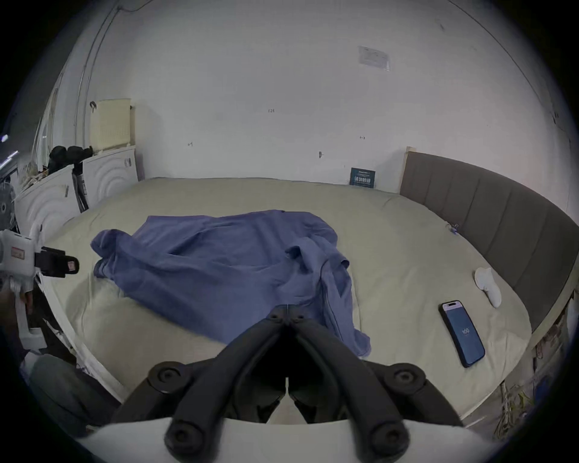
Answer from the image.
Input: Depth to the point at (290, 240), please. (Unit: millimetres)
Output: approximately 379 mm
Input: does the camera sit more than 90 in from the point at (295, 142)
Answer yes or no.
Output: no
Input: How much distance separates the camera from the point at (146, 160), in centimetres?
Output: approximately 114.6 cm
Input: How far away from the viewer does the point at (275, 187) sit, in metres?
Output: approximately 0.886 m
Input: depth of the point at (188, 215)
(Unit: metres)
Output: approximately 0.505 m
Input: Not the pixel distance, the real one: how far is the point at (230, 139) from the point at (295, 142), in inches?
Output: approximately 18.0 in
